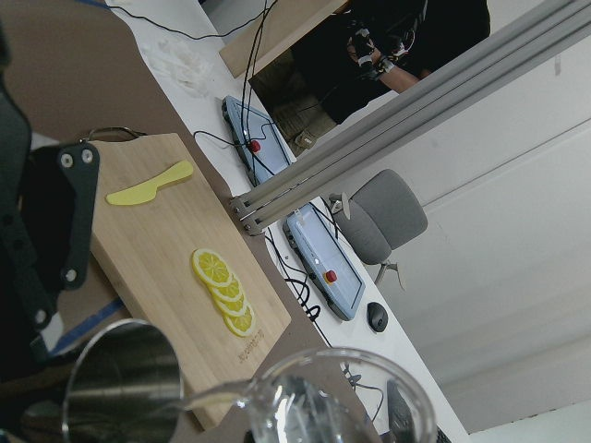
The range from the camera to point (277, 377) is 0.124 meters.
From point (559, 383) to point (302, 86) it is 1.872 meters.
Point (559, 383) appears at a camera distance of 2.074 meters.
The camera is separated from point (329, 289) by 1.025 meters.
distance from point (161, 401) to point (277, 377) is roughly 0.055 meters
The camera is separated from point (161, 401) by 0.153 meters.
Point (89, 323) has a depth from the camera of 0.387 meters.
